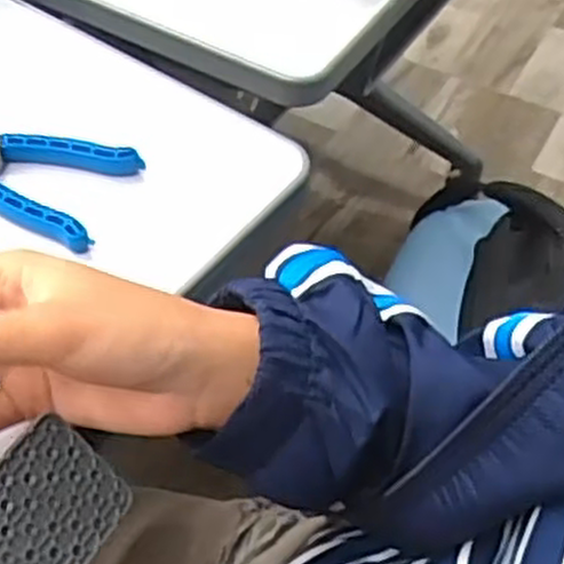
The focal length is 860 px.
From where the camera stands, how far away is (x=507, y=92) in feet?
5.011

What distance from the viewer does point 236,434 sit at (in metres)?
0.333

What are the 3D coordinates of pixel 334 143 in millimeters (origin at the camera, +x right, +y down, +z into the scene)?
(83, -220, 1367)

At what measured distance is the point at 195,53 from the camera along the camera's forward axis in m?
0.546

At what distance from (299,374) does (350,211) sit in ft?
3.320

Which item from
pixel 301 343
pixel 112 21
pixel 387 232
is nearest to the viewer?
pixel 301 343

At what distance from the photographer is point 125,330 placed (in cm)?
30.1

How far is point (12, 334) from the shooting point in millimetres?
286

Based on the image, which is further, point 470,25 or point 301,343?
point 470,25

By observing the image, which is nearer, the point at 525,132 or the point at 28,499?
the point at 28,499

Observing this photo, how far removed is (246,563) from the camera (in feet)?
1.490

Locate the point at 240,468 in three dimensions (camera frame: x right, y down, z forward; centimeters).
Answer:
(-1.7, 7.5, 34.7)

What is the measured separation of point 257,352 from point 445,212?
540mm

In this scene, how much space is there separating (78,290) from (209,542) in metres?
0.217

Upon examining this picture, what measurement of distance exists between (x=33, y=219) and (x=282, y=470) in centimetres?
18.3

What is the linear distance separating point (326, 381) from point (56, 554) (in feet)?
0.390

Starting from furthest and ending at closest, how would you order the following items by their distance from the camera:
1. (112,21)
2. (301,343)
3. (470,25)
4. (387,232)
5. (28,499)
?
(470,25)
(387,232)
(112,21)
(301,343)
(28,499)

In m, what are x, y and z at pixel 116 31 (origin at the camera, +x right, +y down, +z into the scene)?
(-0.112, -0.169, 0.569)

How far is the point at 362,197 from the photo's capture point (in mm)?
1359

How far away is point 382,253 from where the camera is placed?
131.2cm

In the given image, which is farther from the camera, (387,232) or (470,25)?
(470,25)

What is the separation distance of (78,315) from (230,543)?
22.1 centimetres

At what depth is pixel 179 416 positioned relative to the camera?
0.328m
